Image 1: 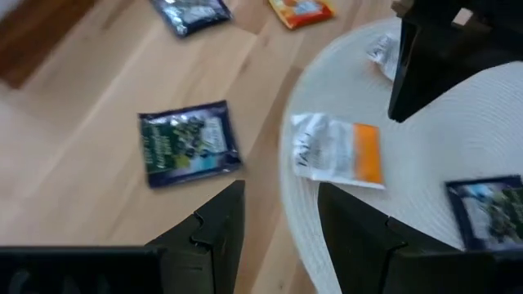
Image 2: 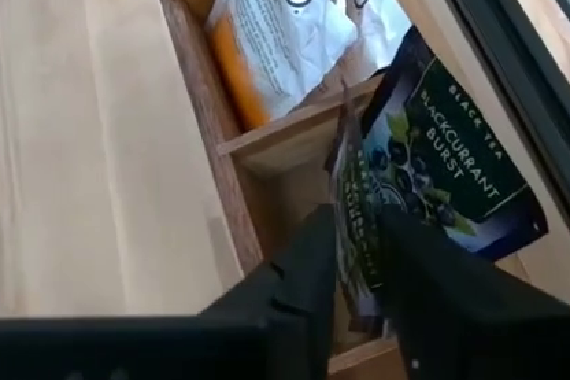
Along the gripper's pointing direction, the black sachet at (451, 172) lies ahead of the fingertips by 1.3 centimetres.
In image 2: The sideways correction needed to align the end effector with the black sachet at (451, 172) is 2.4 centimetres right.
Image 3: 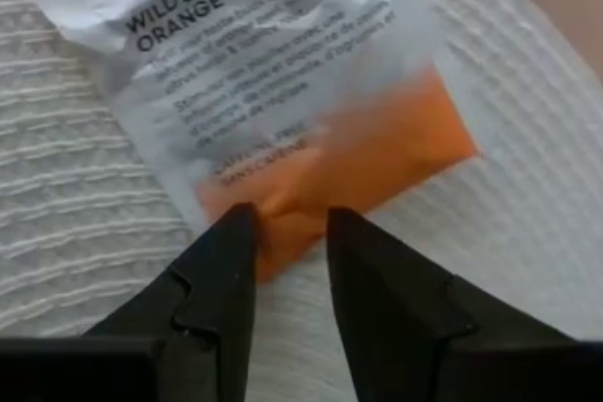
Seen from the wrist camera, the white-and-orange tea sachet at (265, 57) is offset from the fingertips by 0.8 centimetres left.
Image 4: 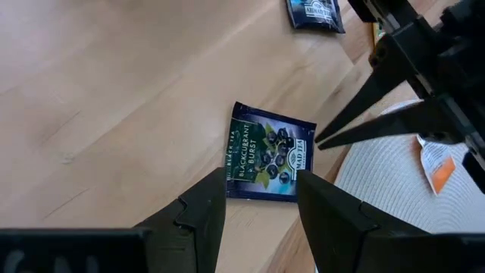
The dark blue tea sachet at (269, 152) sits 7.0 centimetres from the gripper's fingertips.
